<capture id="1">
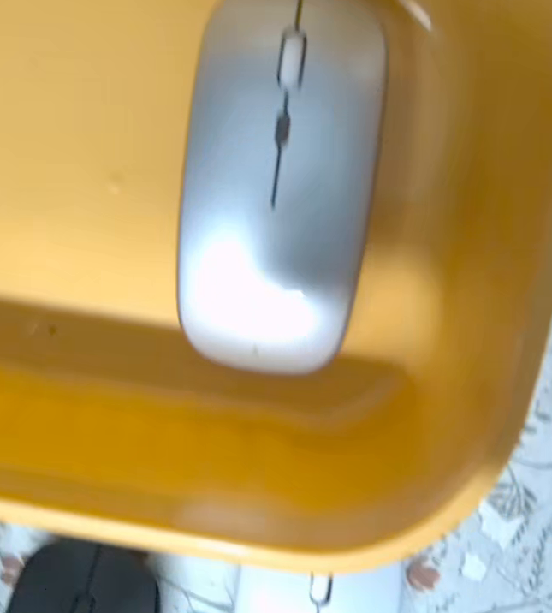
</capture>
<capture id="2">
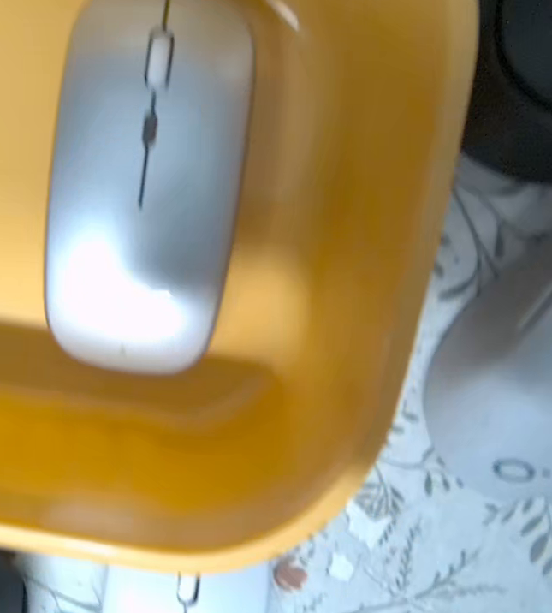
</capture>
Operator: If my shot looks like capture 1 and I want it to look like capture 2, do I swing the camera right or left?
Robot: Right.
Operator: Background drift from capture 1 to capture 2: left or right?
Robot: Left.
